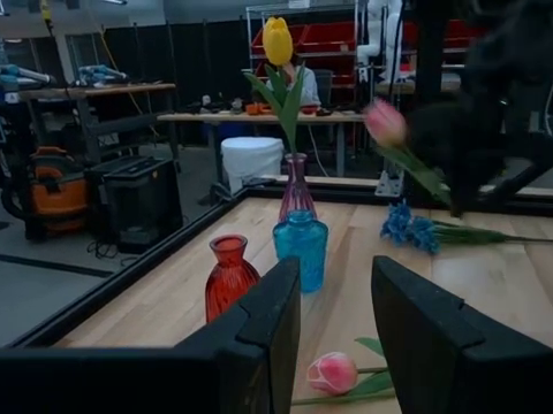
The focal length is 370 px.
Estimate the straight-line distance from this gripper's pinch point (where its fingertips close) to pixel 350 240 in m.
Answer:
0.526

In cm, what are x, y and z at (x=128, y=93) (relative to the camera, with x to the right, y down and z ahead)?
(-147.2, -113.4, 384.8)

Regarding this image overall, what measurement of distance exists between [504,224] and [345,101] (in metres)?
3.011

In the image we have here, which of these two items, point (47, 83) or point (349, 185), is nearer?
point (349, 185)

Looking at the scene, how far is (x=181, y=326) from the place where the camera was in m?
0.436

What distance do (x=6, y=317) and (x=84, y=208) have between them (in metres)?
0.956

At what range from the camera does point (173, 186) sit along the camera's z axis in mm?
2853

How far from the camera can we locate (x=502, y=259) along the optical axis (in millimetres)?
528

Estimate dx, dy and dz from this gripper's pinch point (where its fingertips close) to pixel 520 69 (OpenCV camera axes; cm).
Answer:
(21.2, -15.1, 22.6)

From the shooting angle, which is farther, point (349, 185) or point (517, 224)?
point (349, 185)

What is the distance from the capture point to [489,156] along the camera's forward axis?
380mm

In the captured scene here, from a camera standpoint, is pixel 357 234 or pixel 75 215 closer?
pixel 357 234

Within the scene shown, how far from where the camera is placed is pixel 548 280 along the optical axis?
46.7cm

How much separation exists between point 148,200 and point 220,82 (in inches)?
103.32

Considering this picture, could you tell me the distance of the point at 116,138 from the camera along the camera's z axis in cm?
378.1

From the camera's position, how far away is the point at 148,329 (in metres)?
0.436

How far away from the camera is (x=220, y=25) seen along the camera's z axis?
4.654 m

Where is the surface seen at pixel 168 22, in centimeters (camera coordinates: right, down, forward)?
(-135.9, -235.0, 485.0)

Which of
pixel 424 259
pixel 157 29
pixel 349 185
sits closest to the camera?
pixel 424 259

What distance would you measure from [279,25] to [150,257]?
14.70 inches

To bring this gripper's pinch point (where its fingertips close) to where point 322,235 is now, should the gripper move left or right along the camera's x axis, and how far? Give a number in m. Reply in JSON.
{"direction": "right", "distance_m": 0.040}

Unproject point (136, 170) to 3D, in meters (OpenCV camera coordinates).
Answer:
(-0.941, -0.245, 2.602)

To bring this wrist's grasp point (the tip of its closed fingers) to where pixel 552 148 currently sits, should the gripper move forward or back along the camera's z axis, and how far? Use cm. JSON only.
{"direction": "forward", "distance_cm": 23.9}

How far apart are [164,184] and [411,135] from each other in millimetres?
2519

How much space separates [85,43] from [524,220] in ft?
18.128

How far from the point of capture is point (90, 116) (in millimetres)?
3540

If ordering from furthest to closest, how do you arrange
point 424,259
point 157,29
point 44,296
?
point 157,29 > point 44,296 > point 424,259
